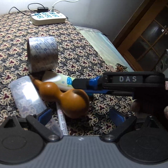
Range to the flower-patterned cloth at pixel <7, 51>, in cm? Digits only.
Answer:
20.7
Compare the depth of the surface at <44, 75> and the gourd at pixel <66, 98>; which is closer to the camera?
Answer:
gourd at pixel <66, 98>
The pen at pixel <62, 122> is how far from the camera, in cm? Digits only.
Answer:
16.6
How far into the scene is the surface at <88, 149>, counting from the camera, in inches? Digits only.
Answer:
1.9
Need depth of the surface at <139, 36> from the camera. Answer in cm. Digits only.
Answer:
105.5
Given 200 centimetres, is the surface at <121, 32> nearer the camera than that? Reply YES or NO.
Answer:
YES
